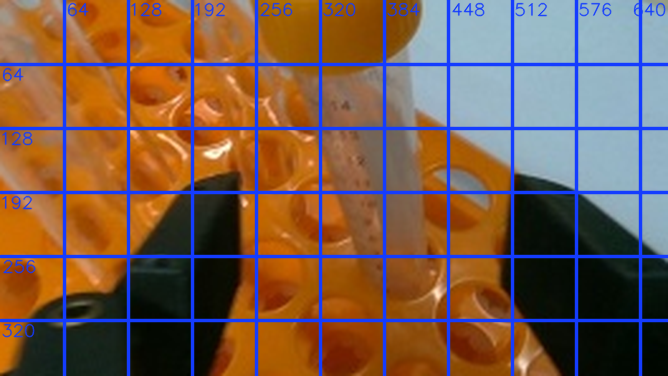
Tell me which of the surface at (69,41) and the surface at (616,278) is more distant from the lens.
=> surface at (69,41)
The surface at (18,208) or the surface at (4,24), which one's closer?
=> surface at (4,24)
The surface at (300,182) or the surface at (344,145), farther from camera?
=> surface at (300,182)
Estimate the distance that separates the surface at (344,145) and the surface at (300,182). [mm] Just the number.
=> 59
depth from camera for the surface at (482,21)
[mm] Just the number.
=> 233
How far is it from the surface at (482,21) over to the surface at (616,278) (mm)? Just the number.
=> 186
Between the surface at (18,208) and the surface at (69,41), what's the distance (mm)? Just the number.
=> 58
